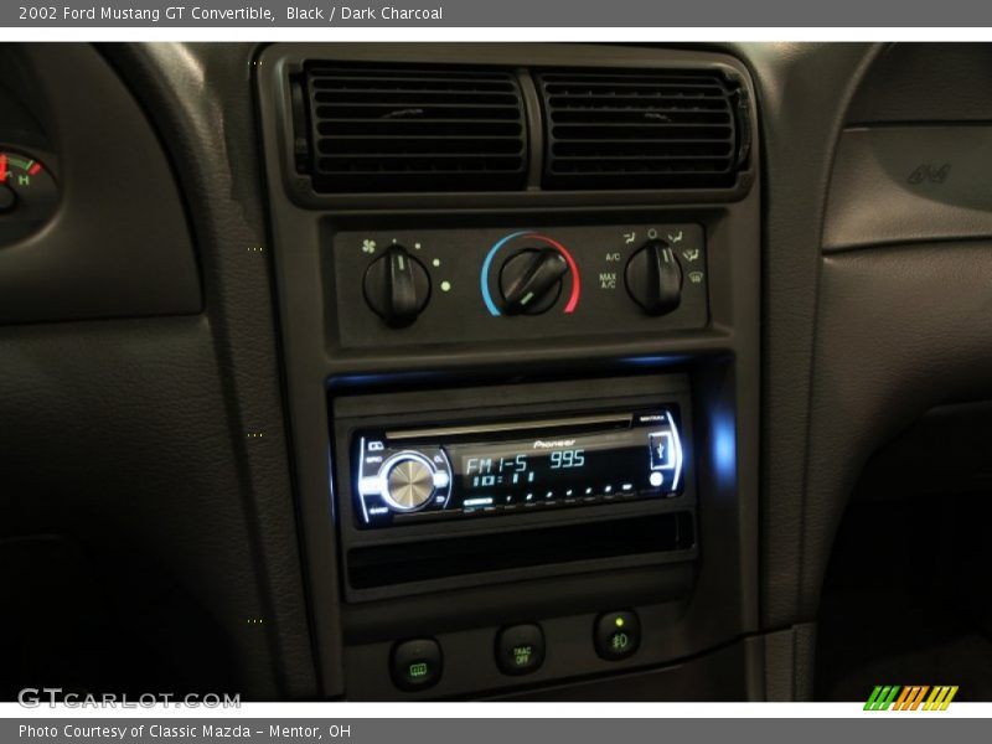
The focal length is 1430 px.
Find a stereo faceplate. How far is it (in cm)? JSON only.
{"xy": [515, 434], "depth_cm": 76.3}
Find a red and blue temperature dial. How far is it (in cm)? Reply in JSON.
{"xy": [528, 275], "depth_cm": 73.9}
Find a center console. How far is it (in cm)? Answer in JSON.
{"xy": [518, 362], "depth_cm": 74.3}
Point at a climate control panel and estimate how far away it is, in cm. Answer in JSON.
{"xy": [517, 283], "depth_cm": 74.1}
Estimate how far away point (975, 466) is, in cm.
95.2
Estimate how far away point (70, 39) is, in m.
0.694
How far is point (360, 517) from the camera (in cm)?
75.3
